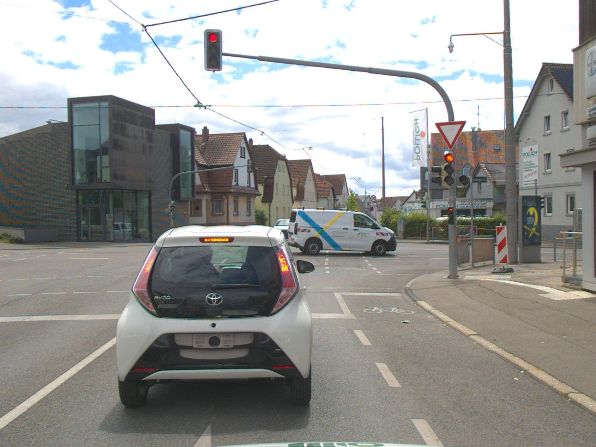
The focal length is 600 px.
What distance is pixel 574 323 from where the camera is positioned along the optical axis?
855 centimetres

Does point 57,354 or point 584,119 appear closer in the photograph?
point 57,354

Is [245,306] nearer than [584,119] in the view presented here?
Yes

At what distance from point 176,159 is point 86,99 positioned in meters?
11.1

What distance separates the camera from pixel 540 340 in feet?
25.3

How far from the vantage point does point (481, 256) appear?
2175cm

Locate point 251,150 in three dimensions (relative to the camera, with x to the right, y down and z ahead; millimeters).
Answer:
(-6161, -9209, 79437)

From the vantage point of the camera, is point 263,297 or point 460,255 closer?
point 263,297

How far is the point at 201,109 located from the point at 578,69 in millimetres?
21919

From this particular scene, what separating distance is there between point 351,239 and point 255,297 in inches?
881

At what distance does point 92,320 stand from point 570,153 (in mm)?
9180

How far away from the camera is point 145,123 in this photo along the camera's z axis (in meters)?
45.9

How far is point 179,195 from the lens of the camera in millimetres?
51603

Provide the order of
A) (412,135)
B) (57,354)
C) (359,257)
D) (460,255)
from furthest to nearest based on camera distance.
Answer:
(412,135) > (359,257) > (460,255) > (57,354)

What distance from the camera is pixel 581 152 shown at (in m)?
11.1

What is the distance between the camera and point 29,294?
13.4 meters

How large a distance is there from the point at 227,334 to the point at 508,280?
1097 centimetres

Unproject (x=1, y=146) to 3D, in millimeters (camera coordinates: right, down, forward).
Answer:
(-24459, -6013, 49852)

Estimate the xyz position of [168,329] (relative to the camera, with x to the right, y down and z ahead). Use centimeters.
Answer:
(-103, 80, 477)

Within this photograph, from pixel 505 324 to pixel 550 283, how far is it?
198 inches

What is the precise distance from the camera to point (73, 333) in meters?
8.38

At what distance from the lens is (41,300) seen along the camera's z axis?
485 inches

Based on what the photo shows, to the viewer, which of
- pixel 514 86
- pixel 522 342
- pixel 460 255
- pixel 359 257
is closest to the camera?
pixel 522 342
